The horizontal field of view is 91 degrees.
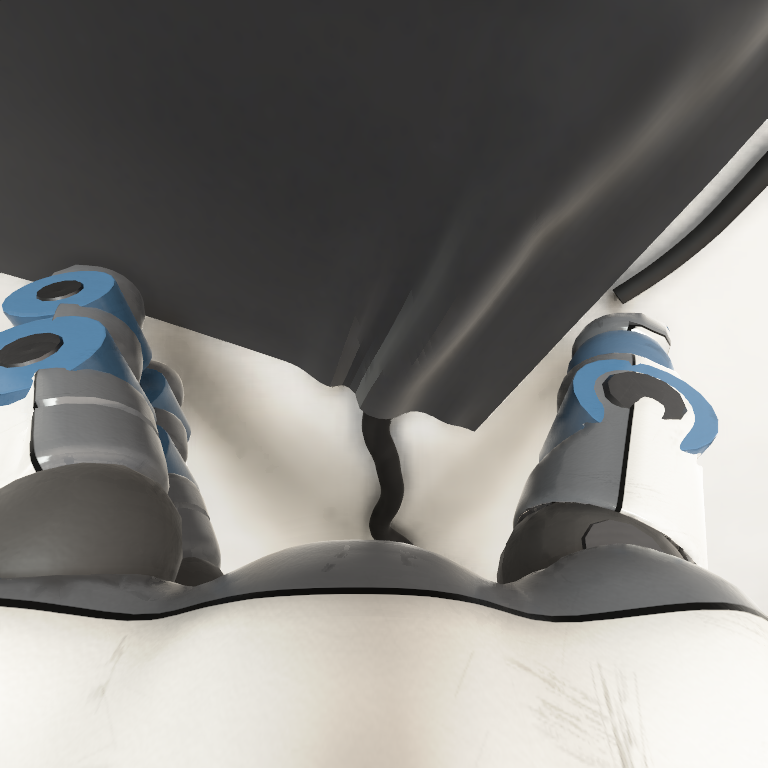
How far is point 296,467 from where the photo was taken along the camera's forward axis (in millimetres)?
189

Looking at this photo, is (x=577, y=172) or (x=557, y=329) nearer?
(x=577, y=172)

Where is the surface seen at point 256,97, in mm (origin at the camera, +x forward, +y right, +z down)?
(89, -30, -68)

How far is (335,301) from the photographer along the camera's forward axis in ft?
0.408

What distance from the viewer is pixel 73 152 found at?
9.7cm

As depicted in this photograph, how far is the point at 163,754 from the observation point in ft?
0.083

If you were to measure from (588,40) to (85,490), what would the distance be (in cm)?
12.0

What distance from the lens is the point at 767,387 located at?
15.6 centimetres

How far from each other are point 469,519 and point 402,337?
0.147 metres

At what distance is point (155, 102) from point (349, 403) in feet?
0.361

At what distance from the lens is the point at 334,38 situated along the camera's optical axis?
8.3cm

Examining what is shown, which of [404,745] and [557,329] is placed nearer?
[404,745]

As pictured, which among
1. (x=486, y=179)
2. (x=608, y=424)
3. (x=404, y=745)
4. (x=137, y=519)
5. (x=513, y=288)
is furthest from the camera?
(x=513, y=288)

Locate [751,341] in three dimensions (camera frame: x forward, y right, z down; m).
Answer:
(0.140, 0.137, -0.016)

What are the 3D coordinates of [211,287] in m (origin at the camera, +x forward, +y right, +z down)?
(0.122, -0.056, -0.031)

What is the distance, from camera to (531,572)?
0.183 ft

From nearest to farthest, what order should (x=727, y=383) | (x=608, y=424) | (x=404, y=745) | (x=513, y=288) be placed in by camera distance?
(x=404, y=745), (x=608, y=424), (x=513, y=288), (x=727, y=383)

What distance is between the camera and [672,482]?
0.061 meters

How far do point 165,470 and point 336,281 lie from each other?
78mm

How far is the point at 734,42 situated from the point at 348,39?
80 millimetres

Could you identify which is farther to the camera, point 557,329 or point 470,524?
point 470,524

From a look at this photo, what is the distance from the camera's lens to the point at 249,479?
0.642ft

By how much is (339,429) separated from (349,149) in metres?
0.110
